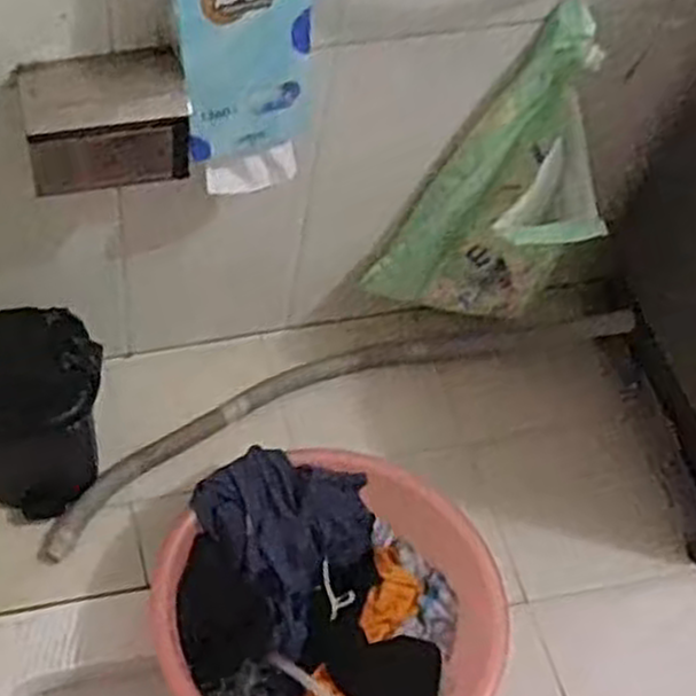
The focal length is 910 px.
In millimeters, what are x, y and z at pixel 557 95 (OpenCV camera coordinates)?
(287, -353, 1505)

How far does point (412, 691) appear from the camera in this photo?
4.493 feet

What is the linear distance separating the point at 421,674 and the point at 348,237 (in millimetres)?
766

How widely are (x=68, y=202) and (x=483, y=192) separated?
0.679m

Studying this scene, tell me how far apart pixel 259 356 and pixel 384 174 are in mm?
382

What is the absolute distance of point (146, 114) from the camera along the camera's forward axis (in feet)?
3.839

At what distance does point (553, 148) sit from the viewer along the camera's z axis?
60.64 inches

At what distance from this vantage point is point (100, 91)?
3.887 feet

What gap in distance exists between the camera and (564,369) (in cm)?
178.5

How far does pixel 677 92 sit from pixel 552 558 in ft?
2.628

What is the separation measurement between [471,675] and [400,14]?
97.4cm

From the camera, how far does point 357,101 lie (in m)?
1.549

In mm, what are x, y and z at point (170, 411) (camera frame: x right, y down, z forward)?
(-335, 120, 1679)

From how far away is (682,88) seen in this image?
5.127 ft

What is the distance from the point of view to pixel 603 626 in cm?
172.4

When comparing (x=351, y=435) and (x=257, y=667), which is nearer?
(x=257, y=667)

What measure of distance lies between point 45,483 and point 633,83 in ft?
3.662

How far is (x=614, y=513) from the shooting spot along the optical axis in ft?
5.733

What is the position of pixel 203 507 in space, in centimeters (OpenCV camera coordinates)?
(-22.8, 25.2, 139.9)
